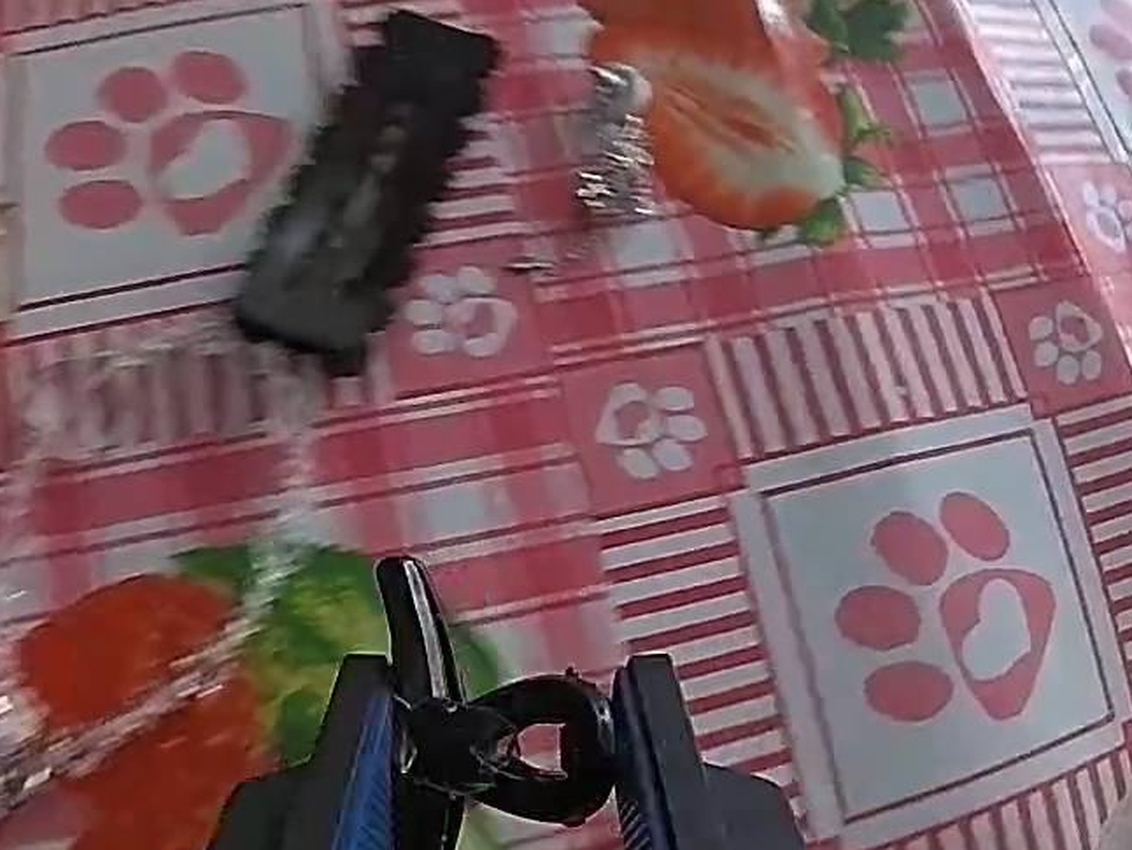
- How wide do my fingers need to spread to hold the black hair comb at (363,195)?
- 29 millimeters
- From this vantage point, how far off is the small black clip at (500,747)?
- 115 millimeters
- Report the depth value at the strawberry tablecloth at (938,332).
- 209 millimeters
